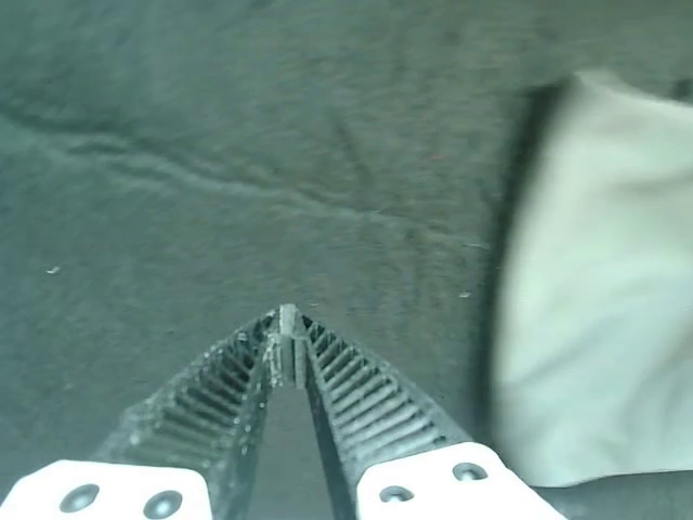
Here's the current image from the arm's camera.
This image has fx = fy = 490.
nearest to cam (the spot at column 74, row 80|the spot at column 564, row 432) = the spot at column 74, row 80
the spot at column 570, row 345 depth estimate = 202 millimeters
Euclidean distance the spot at column 570, row 345 to the spot at column 74, row 80 = 212 millimeters
distance from camera to the spot at column 450, row 366 = 196 millimeters
